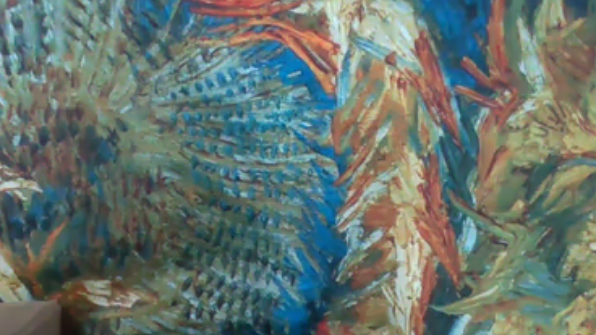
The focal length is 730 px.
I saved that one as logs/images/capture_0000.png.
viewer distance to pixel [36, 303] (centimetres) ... 40.2
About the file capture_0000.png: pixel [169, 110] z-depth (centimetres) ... 42.0
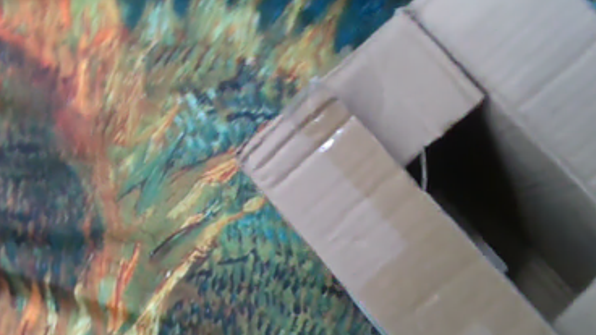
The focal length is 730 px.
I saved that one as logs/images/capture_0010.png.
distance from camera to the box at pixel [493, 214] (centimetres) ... 47.6
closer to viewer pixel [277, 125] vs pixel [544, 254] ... pixel [277, 125]
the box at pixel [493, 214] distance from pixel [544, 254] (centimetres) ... 3.9
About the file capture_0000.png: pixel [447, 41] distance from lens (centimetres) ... 43.5
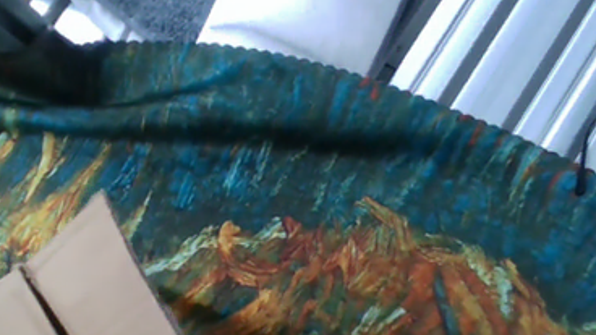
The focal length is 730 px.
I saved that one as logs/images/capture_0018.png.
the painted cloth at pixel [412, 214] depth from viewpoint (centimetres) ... 44.2
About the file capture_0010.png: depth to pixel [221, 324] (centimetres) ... 46.6
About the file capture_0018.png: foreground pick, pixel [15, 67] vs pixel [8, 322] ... pixel [8, 322]
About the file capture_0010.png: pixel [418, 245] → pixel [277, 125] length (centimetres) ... 8.4
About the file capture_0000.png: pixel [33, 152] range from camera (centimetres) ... 41.4
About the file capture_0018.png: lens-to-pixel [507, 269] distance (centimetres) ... 43.8
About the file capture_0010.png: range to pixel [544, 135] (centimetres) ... 34.0
